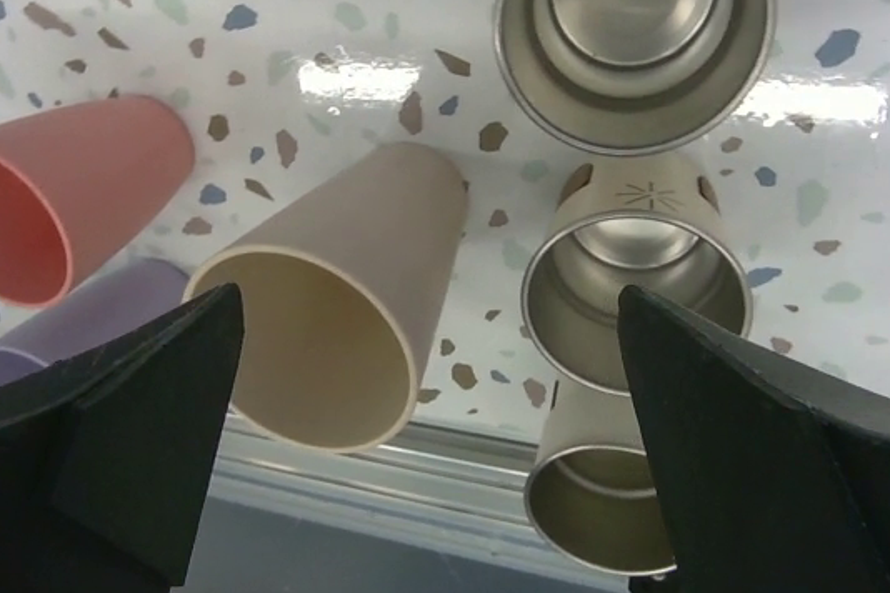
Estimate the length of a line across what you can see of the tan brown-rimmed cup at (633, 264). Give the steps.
Actual size ≈ 7.6 cm
Edge pixels: (524, 319), (721, 221)
Size in the image = √((721 - 524)² + (319 - 221)²) = 220 px
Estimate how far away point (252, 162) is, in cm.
34.7
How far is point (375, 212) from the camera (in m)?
0.24
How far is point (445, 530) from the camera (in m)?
0.44
